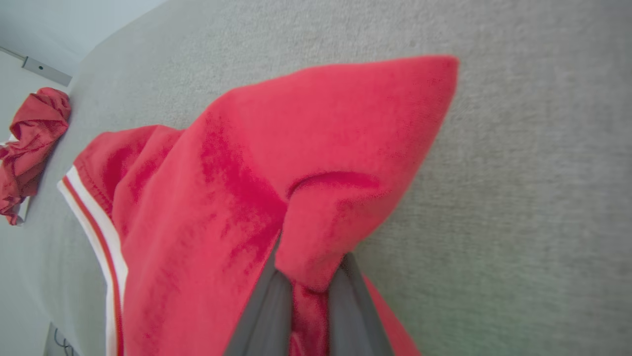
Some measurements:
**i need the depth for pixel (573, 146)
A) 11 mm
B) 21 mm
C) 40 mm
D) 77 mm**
D

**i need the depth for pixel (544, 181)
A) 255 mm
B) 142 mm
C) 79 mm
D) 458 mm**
C

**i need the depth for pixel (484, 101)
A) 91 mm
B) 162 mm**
A

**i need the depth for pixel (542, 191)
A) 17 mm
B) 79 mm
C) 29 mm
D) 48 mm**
B

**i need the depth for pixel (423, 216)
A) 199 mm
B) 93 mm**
B

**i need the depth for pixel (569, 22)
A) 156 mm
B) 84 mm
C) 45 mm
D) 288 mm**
B

